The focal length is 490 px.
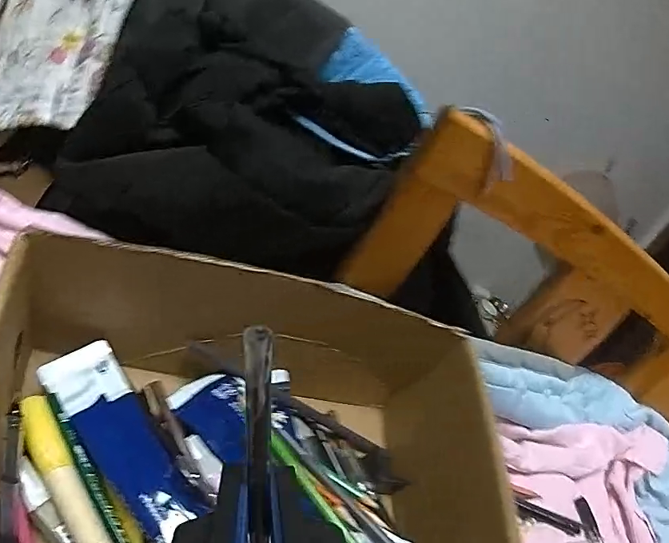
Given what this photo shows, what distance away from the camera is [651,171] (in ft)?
7.384

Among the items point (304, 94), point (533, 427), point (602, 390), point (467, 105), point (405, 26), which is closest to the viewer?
point (304, 94)

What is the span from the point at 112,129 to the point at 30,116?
0.332 metres

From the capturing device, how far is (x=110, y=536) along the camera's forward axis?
19.1cm

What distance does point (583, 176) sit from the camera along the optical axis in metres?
2.233

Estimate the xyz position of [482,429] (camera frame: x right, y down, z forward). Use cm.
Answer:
(9.5, 9.5, 28.7)

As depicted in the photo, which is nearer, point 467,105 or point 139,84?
point 139,84

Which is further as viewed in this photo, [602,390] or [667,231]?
[667,231]

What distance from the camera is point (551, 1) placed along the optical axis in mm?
1692

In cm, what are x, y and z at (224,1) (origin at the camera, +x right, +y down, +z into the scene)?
(-12.8, -36.2, 56.8)

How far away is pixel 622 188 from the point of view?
90.51 inches

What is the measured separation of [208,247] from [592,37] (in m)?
2.206

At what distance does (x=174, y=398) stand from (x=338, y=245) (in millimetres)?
159

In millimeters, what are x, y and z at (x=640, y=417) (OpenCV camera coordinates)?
(412, 169, 535)

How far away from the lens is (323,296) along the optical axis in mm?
287

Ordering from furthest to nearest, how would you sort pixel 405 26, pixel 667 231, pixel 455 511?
pixel 667 231
pixel 405 26
pixel 455 511

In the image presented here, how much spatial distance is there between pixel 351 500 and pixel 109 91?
333 mm

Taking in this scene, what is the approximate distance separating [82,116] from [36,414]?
243mm

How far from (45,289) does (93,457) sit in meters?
0.096

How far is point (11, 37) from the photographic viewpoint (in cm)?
48.8

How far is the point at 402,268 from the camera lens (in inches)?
15.31

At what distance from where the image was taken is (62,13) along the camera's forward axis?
1.668 ft

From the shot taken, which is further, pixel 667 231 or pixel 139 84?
pixel 667 231
